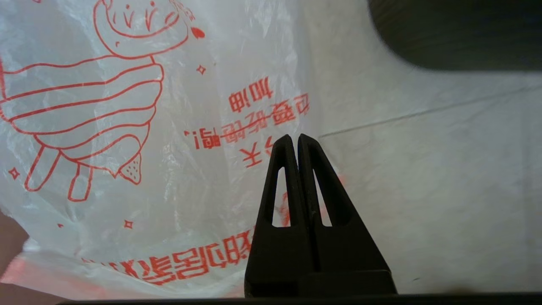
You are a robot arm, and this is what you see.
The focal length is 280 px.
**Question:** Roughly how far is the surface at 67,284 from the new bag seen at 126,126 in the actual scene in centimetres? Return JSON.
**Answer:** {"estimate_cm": 16.8}

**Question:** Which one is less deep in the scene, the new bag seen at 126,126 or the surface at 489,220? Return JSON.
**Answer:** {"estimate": "new bag seen at 126,126"}

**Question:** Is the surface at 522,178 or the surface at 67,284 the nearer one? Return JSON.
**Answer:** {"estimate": "surface at 67,284"}

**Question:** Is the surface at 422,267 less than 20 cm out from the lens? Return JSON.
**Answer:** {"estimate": false}

